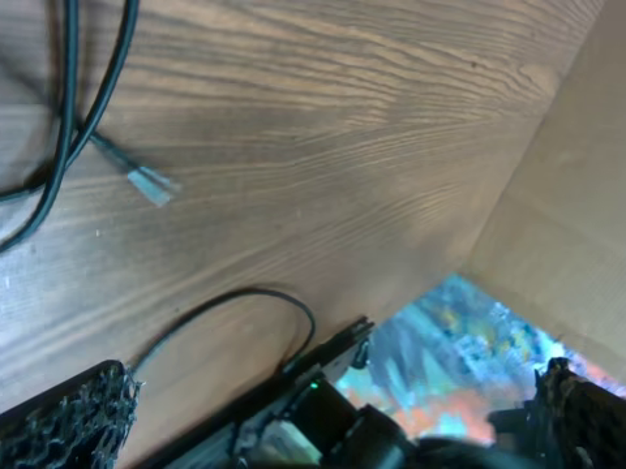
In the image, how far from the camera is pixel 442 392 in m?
1.053

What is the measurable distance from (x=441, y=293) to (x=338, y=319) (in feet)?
1.753

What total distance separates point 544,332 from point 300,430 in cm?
63.5

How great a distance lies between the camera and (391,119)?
14.44 inches

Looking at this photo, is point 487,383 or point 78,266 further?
point 487,383

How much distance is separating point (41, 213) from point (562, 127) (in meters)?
0.808

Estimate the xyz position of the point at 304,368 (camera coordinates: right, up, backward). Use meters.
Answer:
(-0.009, -0.157, -0.498)

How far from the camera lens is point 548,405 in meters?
0.090

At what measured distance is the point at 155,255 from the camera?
0.258 meters

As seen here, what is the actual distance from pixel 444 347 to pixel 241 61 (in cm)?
95.3

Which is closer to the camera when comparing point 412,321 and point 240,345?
point 240,345

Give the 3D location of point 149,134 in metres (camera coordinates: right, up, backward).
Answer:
(-0.079, 0.049, -0.211)

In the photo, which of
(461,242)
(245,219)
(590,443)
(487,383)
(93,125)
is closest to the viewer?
(590,443)

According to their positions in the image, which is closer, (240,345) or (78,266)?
(78,266)

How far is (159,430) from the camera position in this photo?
37.0cm

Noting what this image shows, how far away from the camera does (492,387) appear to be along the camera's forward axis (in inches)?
38.06

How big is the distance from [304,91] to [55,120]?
144 mm

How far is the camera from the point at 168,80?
20.2cm

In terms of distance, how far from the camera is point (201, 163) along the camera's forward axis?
24.4 cm

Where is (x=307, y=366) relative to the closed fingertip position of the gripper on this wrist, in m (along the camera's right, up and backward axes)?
(-0.011, -0.123, -0.407)

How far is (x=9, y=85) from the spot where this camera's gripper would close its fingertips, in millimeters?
159

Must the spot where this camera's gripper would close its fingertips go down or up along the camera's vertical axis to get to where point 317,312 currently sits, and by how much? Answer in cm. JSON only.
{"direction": "down", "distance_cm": 5.3}

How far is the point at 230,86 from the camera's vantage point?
229 mm

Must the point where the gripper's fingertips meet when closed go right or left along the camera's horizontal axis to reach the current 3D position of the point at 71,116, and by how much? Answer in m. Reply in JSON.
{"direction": "left", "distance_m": 0.103}

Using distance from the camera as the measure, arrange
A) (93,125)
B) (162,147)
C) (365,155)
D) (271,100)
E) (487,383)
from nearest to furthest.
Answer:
(93,125)
(162,147)
(271,100)
(365,155)
(487,383)

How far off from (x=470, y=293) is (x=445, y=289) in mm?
61

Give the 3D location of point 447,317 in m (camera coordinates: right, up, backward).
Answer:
(0.326, -0.200, -1.003)
